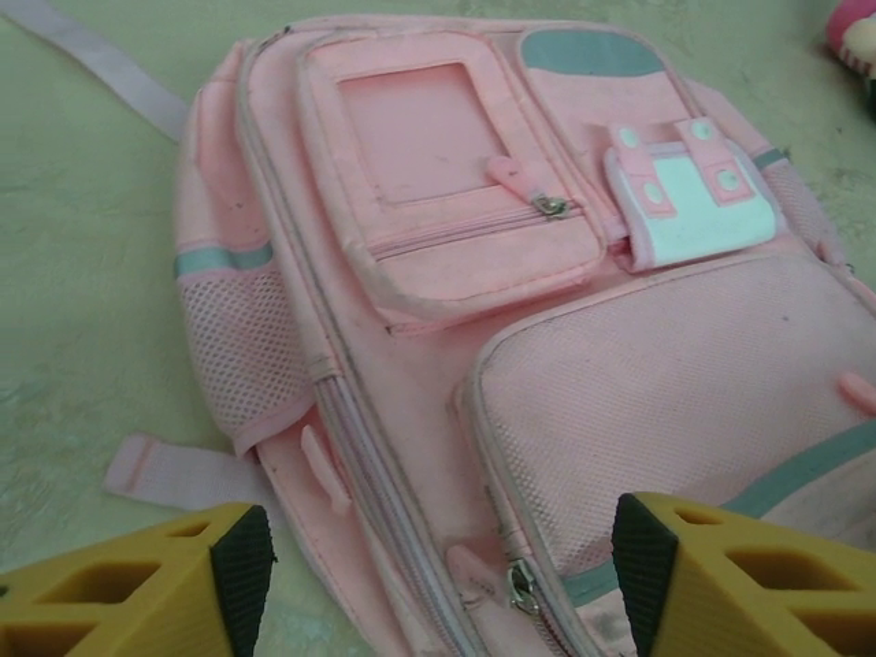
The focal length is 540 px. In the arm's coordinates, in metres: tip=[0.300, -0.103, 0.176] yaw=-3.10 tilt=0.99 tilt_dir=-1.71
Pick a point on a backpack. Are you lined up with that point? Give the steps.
Backpack: pixel (575, 356)
Spot straight below the gripper: (351, 581)
Gap right in the picture ≈ 0.074 m
Gap up in the picture ≈ 0.078 m
Picture right, in the arm's axes = (cos(yaw), sin(yaw)) = (cos(-3.10), sin(-3.10)) = (-0.999, -0.042)
Picture up, in the arm's axes = (-sin(yaw), cos(yaw)) = (0.042, -0.999)
Move = gap right · picture right + gap up · picture up = 0.074 · (-0.999, -0.042) + 0.078 · (0.042, -0.999) = (-0.071, -0.081) m
Target = tip + move = (0.300, -0.103) + (-0.071, -0.081) = (0.229, -0.184) m
Distance to move = √((-0.071)² + (-0.081)²) = 0.108 m
Lined up (within 0.02 m)? 0.108 ≥ 0.02, so no
